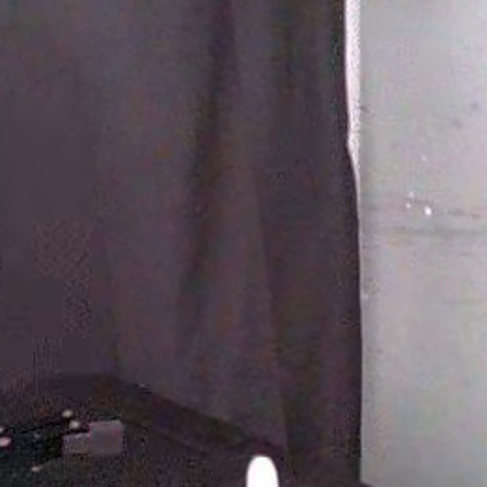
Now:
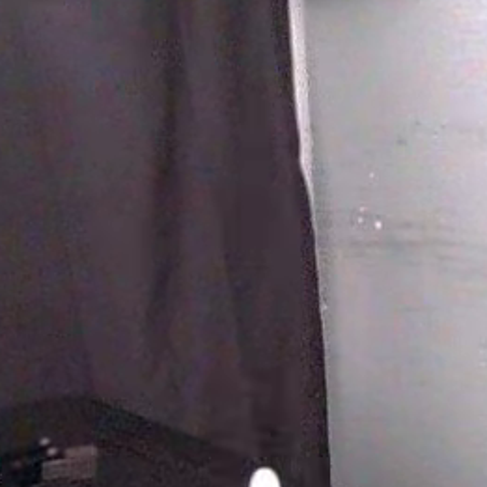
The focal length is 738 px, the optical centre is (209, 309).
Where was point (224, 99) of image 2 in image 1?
[272, 72]
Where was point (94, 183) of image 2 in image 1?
[132, 154]
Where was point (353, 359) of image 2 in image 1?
[393, 352]
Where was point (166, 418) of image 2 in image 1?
[195, 404]
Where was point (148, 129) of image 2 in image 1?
[191, 100]
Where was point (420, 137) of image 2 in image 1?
[479, 118]
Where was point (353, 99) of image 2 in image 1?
[409, 77]
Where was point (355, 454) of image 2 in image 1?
[389, 452]
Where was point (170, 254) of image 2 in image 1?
[207, 233]
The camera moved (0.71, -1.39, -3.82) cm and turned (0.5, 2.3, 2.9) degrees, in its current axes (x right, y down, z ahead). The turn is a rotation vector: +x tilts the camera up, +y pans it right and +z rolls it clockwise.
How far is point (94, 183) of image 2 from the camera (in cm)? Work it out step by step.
Same point in image 1: (132, 154)
Lens distortion: small
Corrected for the turn = (132, 154) rotated by (-0.5, -2.3, -2.9) degrees = (94, 165)
Parallax in y = 165 − 183 = -18 px
Pixels from centre = 165 − 309 = -144 px
Depth = (focal length × move down − pixels from centre × move ahead) / parallax = (738 × (-1.39) − (-144) × (-3.82)) / (-18) = (-1025.82 − 550.08) / (-18) = -1575.9 / (-18) = 87.6 cm
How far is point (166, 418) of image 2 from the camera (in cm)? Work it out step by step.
Same point in image 1: (195, 404)
Lens distortion: small
Corrected for the turn = (195, 404) rotated by (-0.5, -2.3, -2.9) degrees = (170, 412)
Parallax in y = 412 − 418 = -6 px, too small to triangulate
Estimated depth ≈ 98.4 cm
